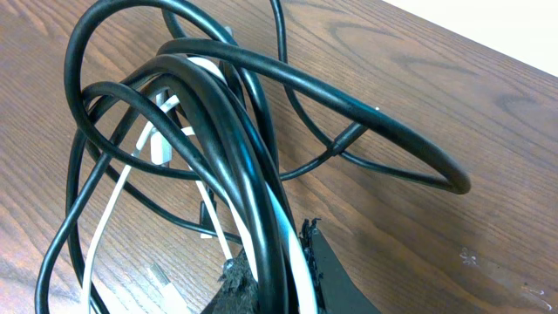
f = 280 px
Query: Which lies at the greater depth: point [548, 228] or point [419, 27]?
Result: Point [419, 27] is the more distant one.
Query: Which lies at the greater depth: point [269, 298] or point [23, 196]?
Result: Point [23, 196] is the more distant one.
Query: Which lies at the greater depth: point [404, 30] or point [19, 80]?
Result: Point [404, 30] is the more distant one.
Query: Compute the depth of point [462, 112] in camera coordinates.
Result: 0.349m, roughly.
